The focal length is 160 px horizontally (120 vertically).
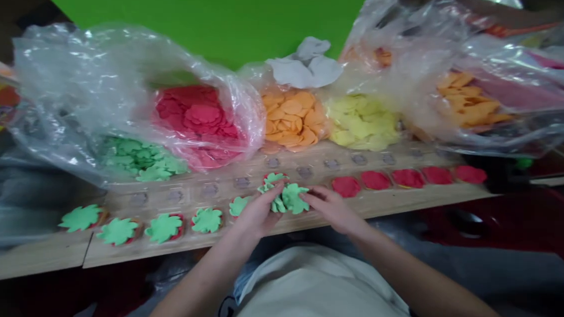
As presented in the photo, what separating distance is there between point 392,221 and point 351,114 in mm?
1064

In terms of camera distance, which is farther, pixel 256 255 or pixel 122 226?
pixel 256 255

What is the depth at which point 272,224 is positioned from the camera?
269 millimetres

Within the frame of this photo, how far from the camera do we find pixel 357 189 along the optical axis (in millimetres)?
401

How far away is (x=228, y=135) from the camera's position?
0.431 metres

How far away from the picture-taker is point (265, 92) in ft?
1.403

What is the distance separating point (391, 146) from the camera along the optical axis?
0.490m

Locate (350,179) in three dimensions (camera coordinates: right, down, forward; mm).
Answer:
(169, 70, 405)

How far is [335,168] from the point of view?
1.489ft

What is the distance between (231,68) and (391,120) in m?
0.463

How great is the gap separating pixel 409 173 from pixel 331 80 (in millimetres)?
380

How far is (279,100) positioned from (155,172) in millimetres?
421

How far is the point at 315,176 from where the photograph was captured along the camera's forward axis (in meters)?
0.433

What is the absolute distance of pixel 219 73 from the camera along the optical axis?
0.966ft

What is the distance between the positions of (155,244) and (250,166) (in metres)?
0.293

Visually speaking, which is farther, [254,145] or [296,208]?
[254,145]

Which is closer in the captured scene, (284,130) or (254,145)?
(254,145)

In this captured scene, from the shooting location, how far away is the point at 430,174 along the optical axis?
1.450ft

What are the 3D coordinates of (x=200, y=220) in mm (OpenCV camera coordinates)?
(-178, 178, 327)

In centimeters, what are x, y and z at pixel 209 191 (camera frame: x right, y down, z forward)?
(-18.5, 11.3, 38.5)

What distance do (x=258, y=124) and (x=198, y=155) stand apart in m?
0.167
